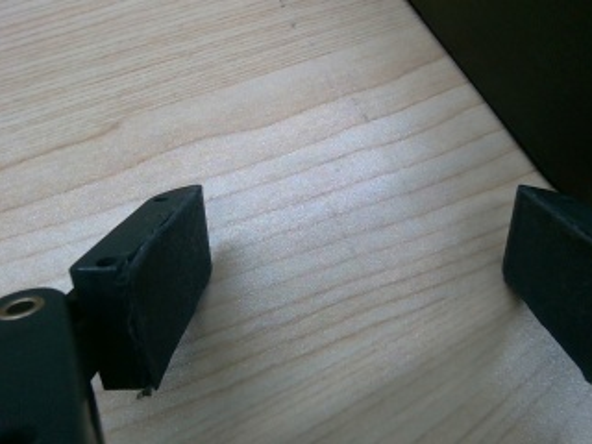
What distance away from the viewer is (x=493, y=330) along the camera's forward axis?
0.306ft

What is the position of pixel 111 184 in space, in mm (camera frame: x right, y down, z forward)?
(-51, -11, 117)

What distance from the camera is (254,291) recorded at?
102 mm

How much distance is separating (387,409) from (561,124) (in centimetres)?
8.1

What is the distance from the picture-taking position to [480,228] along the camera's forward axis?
0.104 metres

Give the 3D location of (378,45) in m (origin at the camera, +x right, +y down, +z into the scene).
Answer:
(0.028, -0.060, 0.134)

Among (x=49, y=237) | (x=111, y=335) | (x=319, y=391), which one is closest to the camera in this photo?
(x=111, y=335)

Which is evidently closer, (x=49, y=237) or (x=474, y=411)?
(x=474, y=411)

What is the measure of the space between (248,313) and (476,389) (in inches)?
2.21

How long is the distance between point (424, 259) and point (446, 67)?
68mm

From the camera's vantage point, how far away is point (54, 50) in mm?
141

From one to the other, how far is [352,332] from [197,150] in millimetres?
68

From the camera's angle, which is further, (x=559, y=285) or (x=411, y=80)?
(x=411, y=80)

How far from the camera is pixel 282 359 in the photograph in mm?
94

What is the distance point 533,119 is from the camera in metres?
0.103

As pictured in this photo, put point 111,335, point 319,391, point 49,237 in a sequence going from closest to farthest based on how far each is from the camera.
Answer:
point 111,335
point 319,391
point 49,237

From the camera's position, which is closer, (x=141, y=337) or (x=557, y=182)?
(x=141, y=337)

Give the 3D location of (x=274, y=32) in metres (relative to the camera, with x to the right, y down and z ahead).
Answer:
(-0.007, -0.065, 0.139)

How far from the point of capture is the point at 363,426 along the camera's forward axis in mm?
87

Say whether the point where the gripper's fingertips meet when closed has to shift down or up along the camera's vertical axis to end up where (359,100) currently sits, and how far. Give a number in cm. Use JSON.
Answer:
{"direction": "up", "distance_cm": 3.3}

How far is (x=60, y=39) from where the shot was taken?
143 millimetres

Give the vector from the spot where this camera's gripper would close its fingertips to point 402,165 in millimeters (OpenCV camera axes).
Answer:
(16, -12, 7)

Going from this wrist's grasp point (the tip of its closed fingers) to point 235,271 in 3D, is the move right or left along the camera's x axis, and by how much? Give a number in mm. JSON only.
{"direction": "left", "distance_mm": 29}

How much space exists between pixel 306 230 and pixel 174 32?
8.7 cm

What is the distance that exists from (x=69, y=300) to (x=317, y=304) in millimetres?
53

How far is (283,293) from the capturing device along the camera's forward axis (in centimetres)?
10.1

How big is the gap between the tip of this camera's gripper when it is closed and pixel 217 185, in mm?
37
